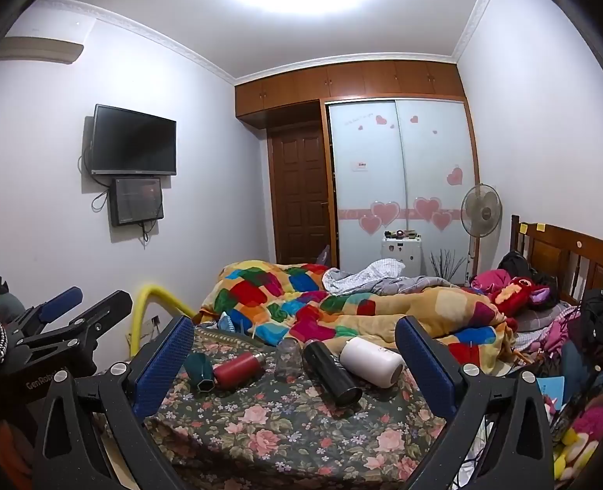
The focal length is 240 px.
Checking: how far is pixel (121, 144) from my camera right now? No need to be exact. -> 4 feet
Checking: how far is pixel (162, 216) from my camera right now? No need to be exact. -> 5 feet
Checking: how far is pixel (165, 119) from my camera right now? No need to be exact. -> 5 feet
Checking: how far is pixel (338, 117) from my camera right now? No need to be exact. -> 7 feet
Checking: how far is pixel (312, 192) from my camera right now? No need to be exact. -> 10 feet
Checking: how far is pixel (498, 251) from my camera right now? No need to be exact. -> 5 feet
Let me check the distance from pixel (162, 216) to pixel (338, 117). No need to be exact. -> 6 feet
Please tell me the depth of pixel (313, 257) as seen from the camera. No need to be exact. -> 11 feet
